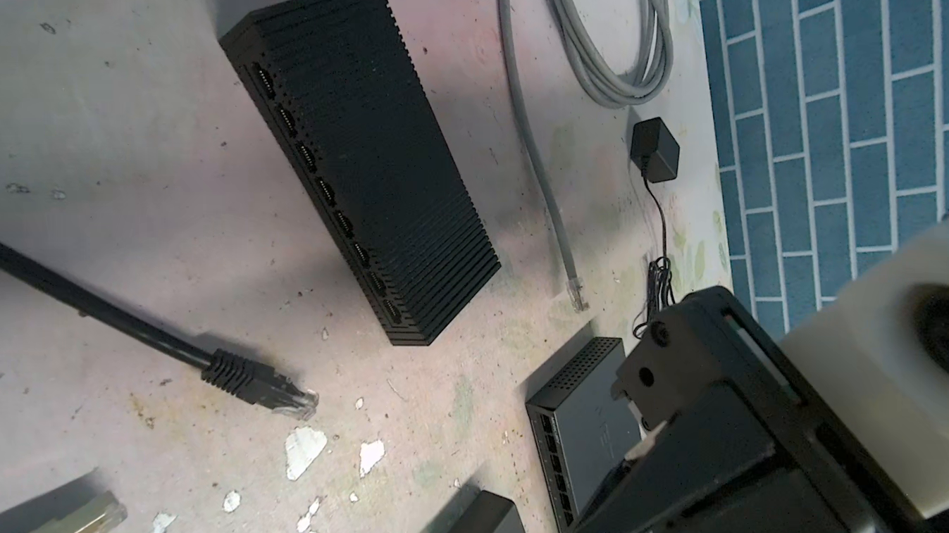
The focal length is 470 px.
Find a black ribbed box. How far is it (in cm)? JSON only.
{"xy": [320, 58], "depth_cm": 18.4}
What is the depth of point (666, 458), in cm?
11.7
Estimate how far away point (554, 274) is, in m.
0.35
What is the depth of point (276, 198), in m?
0.20
